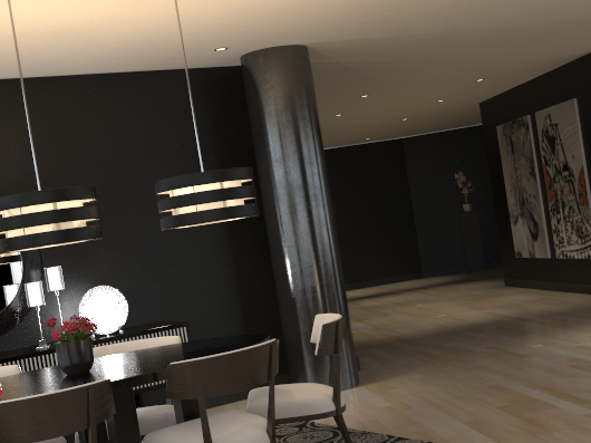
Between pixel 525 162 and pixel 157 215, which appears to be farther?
pixel 525 162

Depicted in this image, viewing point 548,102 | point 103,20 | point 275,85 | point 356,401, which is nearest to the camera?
point 103,20

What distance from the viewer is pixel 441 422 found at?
6028 mm

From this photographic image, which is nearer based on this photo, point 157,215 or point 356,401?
point 356,401

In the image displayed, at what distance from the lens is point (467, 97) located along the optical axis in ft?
44.7

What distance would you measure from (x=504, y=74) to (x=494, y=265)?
7.69 m

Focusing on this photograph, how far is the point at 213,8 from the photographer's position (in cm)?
613

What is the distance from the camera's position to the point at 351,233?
18.8 meters

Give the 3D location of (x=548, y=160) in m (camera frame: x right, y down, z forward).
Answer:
(3.16, -0.76, 12.38)

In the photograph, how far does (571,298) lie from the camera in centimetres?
1166

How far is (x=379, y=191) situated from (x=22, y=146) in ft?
40.0

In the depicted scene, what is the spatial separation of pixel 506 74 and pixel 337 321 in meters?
7.23

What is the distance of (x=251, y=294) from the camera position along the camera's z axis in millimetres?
8142

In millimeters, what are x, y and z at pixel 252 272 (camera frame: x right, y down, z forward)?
(-357, 427, 8161)

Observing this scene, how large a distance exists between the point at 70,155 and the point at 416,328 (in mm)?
5010

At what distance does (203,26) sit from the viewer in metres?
6.58

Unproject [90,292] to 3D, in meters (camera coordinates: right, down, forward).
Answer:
(-1.46, 0.51, 6.98)

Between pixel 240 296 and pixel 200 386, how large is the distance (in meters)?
3.66

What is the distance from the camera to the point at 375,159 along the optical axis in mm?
18948

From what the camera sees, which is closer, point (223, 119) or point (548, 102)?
point (223, 119)

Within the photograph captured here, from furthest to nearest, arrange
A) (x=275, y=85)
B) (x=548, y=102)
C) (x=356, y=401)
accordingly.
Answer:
(x=548, y=102) → (x=275, y=85) → (x=356, y=401)

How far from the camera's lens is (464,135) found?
18.9 meters

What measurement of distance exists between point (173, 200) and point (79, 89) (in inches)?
109
